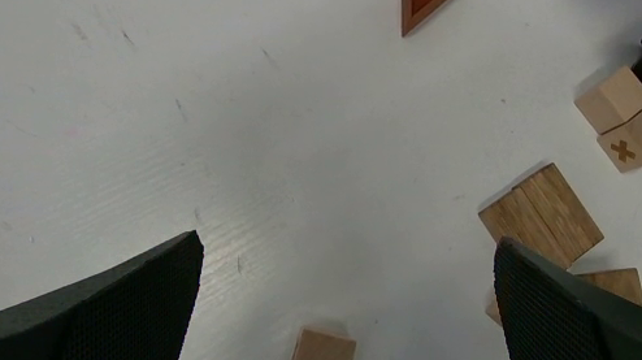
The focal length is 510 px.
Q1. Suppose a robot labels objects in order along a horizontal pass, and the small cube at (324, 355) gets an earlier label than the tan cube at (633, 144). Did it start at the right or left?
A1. left

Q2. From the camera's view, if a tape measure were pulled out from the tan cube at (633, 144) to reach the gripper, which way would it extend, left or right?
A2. left

